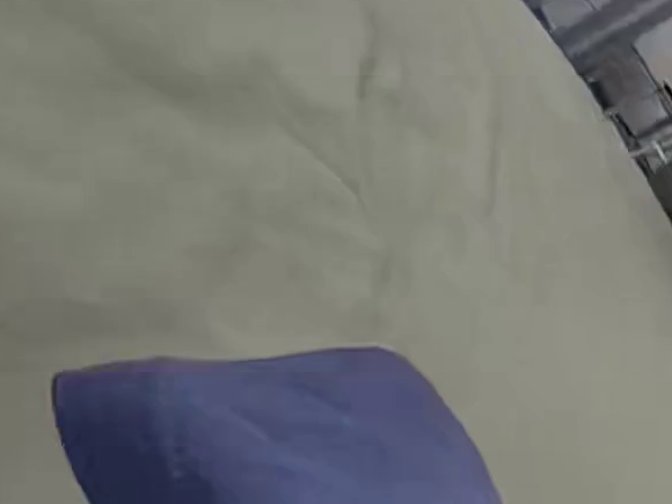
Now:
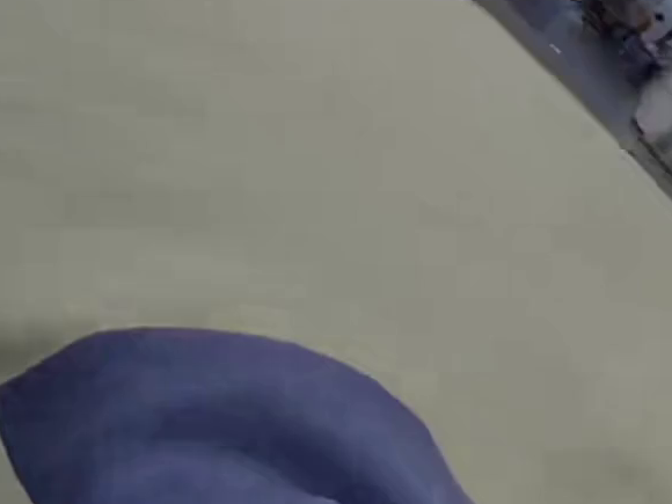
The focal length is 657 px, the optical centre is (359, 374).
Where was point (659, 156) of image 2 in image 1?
[566, 51]
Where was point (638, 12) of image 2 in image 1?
out of view
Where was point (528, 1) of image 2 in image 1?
out of view
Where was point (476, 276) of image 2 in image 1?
out of view
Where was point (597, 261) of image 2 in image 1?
out of view
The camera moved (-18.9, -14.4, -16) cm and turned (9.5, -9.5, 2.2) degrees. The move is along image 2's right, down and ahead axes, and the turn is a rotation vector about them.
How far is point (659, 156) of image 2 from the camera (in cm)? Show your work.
Same point in image 1: (566, 51)
Lens distortion: too large to triangulate
Depth ≈ 641.0 cm
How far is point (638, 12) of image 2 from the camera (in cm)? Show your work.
Same point in image 1: out of view, so can't triangulate
Depth ≈ 660.5 cm
